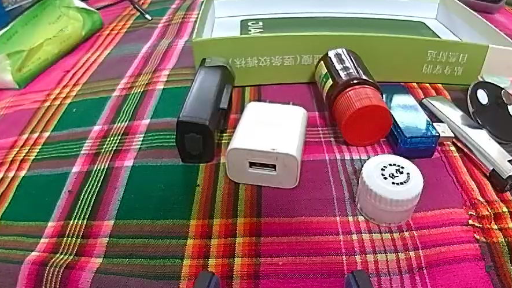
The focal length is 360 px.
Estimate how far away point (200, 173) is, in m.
0.17
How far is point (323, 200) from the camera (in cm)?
15.6
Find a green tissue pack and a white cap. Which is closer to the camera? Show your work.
Green tissue pack: at (55, 24), depth ≈ 27.4 cm
White cap: at (390, 181), depth ≈ 13.9 cm
Comparison: 13.9 < 27.4
Closer: white cap
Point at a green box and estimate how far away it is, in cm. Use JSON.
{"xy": [332, 11], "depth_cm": 32.0}
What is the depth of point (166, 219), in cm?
15.0
